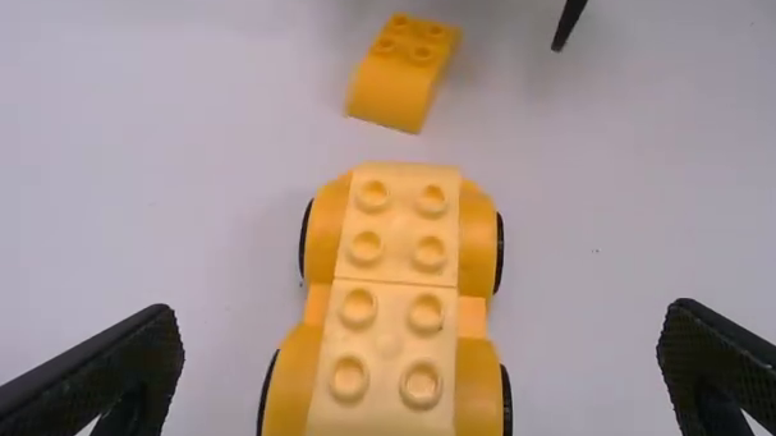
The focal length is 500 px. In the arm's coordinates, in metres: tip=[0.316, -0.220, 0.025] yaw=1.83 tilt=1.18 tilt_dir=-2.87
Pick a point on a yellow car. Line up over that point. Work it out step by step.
Yellow car: pixel (394, 279)
Spot straight below the gripper: (424, 370)
Error right in the image ≈ -0.007 m
Error up in the image ≈ 0.021 m
Image right, in the arm's axes = (cos(yaw), sin(yaw)) = (cos(1.83), sin(1.83)) = (-0.256, 0.967)
Image up, in the arm's axes = (-sin(yaw), cos(yaw)) = (-0.967, -0.256)
Move = error right × image right + error up × image up = -0.007 × (-0.256, 0.967) + 0.021 × (-0.967, -0.256) = (-0.019, -0.012) m
New position = tip + move = (0.316, -0.220) + (-0.019, -0.012) = (0.297, -0.232) m
Length of the move = √((-0.019)² + (-0.012)²) = 0.022 m
Lined up already (within 0.02 m)? 0.022 ≥ 0.02, so no
